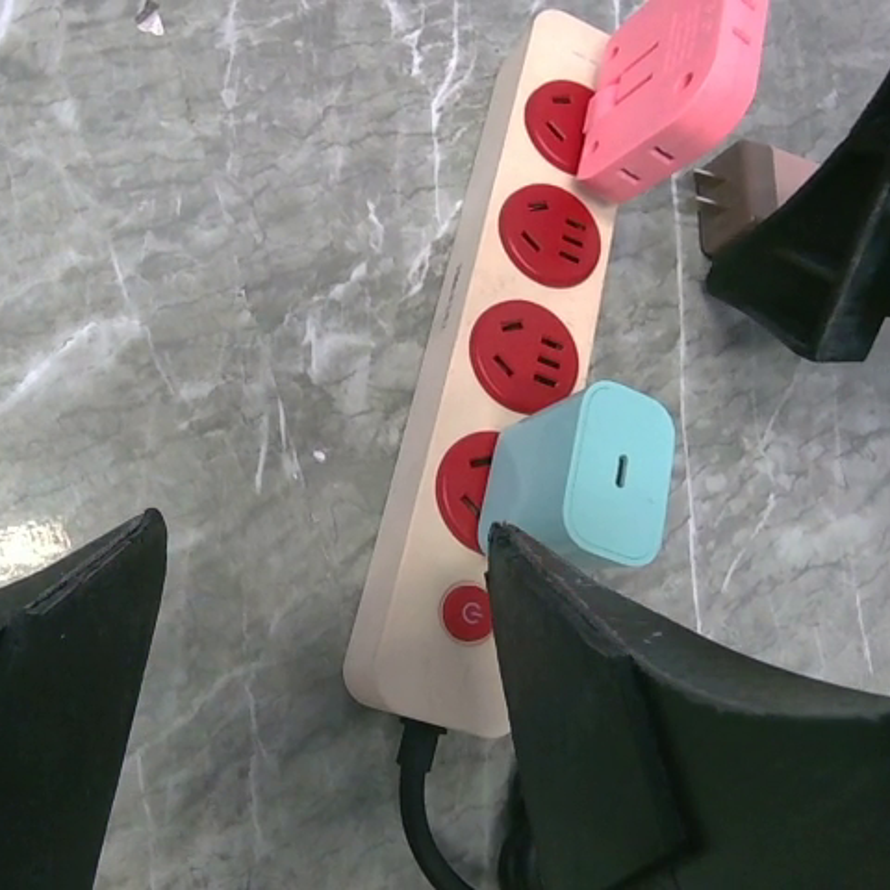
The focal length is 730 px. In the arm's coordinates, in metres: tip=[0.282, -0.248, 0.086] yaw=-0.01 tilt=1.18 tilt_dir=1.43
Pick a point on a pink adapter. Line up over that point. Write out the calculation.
Pink adapter: at (672, 84)
Where the gripper would land: (261, 572)
Offset right in the picture ≈ 0.096 m
Offset up in the picture ≈ 0.133 m
Picture right, in the arm's axes = (cos(yaw), sin(yaw)) = (cos(-0.01), sin(-0.01)) = (1.000, -0.010)
Picture up, in the arm's axes = (-sin(yaw), cos(yaw)) = (0.010, 1.000)
Move = offset right × picture right + offset up × picture up = 0.096 × (1.000, -0.010) + 0.133 × (0.010, 1.000) = (0.097, 0.132) m
New position = tip + move = (0.282, -0.248) + (0.097, 0.132) = (0.379, -0.116) m
Length of the move = √(0.097² + 0.132²) = 0.164 m
Lined up before the move (within 0.02 m)? 0.164 ≥ 0.02, so no
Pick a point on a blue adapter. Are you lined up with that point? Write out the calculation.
Blue adapter: at (579, 473)
Where the gripper would land: (261, 572)
Offset right in the picture ≈ 0.059 m
Offset up in the picture ≈ 0.018 m
Picture right, in the arm's axes = (cos(yaw), sin(yaw)) = (cos(-0.01), sin(-0.01)) = (1.000, -0.010)
Picture up, in the arm's axes = (-sin(yaw), cos(yaw)) = (0.010, 1.000)
Move = offset right × picture right + offset up × picture up = 0.059 × (1.000, -0.010) + 0.018 × (0.010, 1.000) = (0.059, 0.017) m
New position = tip + move = (0.282, -0.248) + (0.059, 0.017) = (0.341, -0.231) m
Length of the move = √(0.059² + 0.017²) = 0.061 m
Lined up (within 0.02 m)? 0.061 ≥ 0.02, so no
